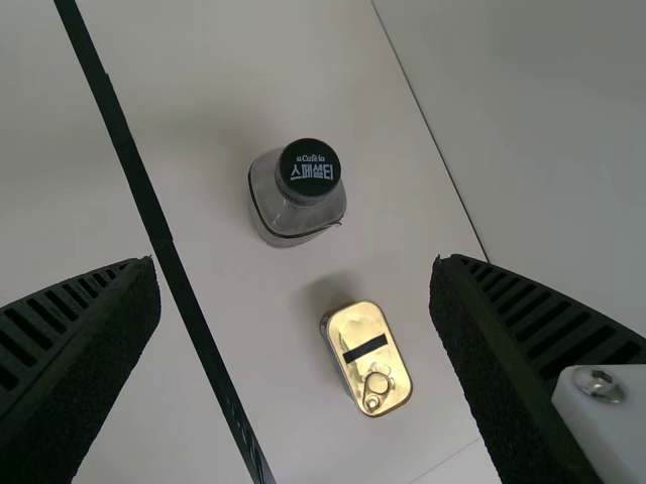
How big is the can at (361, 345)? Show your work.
True size ≈ 10.1 cm
Endpoints: (345, 306), (390, 411)
Apparent size = √((390 − 345)² + (411 − 306)²) = 114 px
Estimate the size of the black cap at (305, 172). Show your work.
True size ≈ 4.1 cm
Endpoints: (284, 194), (330, 148)
Apparent size = √((330 − 284)² + (194 − 148)²) = 65 px
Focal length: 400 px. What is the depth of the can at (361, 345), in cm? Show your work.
Depth = focal length × true size ÷ apparent size = 400 × 10.1 ÷ 114 = 35.4 cm
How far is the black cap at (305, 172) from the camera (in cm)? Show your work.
Depth = focal length × true size ÷ apparent size = 400 × 4.1 ÷ 65 = 25.2 cm
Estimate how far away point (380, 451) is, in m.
0.390
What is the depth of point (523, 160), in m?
0.358
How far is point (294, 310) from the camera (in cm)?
39.2
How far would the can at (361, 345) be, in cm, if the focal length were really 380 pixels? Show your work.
Depth = focal length × true size ÷ apparent size = 380 × 10.1 ÷ 114 = 33.7 cm
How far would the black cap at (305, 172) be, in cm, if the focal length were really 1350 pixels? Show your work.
Depth = focal length × true size ÷ apparent size = 1350 × 4.1 ÷ 65 = 85.2 cm
